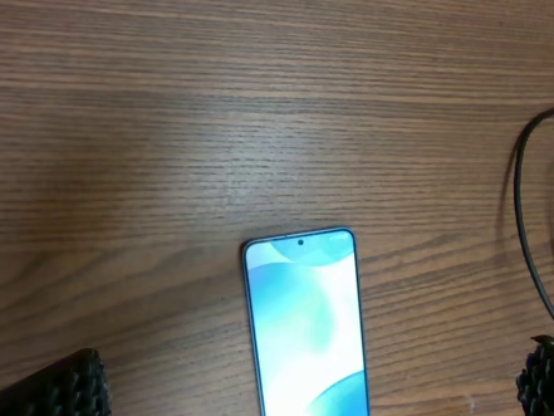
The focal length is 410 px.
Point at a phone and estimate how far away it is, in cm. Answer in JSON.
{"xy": [299, 265], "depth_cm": 26.1}
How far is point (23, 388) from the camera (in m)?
0.072
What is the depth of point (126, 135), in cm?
23.4
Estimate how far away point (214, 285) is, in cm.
25.6
